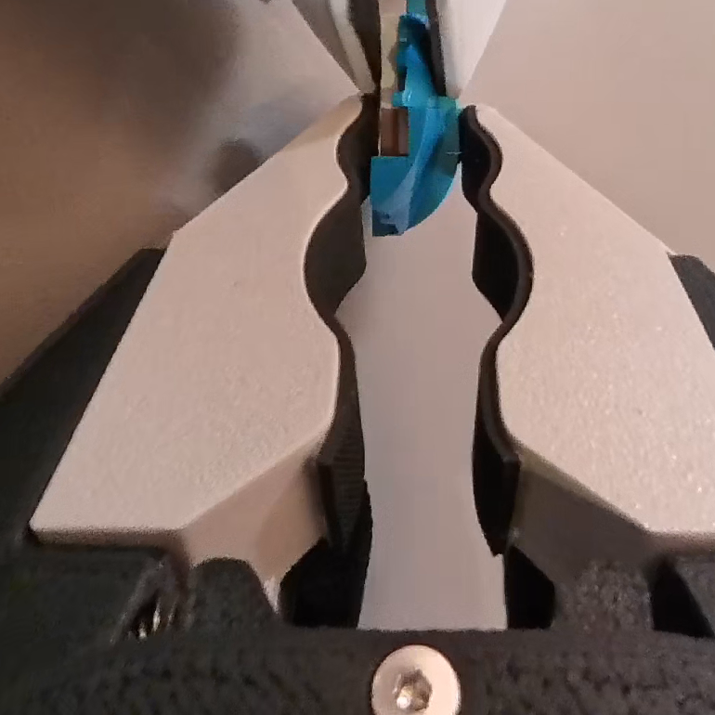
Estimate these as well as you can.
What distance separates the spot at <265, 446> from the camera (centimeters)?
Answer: 7.6
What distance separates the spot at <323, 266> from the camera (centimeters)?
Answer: 10.0
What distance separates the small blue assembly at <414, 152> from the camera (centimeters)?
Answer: 11.9
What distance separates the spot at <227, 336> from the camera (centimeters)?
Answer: 8.7
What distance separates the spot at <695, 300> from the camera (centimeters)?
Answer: 8.6
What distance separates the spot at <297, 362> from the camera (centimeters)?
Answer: 8.4
